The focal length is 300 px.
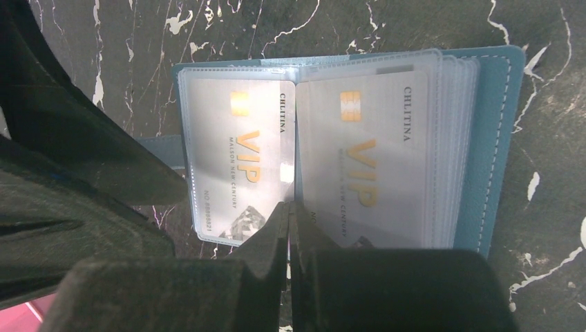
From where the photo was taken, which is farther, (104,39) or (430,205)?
(104,39)

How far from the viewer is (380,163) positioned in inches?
4.37

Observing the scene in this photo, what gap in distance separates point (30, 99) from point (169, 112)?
2.68 inches

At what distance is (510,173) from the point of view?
0.347ft

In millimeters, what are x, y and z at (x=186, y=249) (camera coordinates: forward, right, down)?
(213, -76, 57)

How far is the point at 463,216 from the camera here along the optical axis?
0.364 feet

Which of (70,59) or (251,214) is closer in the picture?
(251,214)

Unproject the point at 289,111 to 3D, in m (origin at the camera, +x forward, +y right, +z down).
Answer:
(0.135, -0.002, -0.026)

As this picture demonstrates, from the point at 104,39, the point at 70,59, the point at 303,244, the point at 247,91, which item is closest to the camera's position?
the point at 303,244

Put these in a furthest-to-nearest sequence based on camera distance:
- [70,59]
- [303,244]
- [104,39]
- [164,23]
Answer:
[70,59] > [104,39] > [164,23] > [303,244]

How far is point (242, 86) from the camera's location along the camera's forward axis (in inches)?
5.55

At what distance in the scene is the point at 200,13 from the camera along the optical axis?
15.7cm

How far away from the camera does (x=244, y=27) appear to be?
14.5 cm

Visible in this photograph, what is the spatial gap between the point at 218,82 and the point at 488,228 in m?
0.131

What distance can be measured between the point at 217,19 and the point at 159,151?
94 millimetres

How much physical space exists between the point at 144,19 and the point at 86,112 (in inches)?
2.96

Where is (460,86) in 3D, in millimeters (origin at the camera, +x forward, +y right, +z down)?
(95, 53, -26)

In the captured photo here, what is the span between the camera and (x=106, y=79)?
0.696ft

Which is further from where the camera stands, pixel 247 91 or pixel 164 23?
pixel 164 23

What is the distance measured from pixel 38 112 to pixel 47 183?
0.211 feet

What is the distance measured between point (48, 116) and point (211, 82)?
0.075 metres

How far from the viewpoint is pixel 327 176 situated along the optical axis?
12.7 cm

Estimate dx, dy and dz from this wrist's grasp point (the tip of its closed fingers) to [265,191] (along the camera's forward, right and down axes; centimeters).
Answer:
(0.2, -0.6, -0.6)

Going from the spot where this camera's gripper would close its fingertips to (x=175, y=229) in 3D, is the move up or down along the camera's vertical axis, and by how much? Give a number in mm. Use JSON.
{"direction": "down", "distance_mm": 26}

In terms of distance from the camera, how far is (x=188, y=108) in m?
0.156

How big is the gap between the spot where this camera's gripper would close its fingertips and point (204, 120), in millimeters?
57

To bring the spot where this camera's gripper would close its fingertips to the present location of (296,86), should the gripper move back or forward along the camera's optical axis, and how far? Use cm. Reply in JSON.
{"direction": "back", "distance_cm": 2.0}
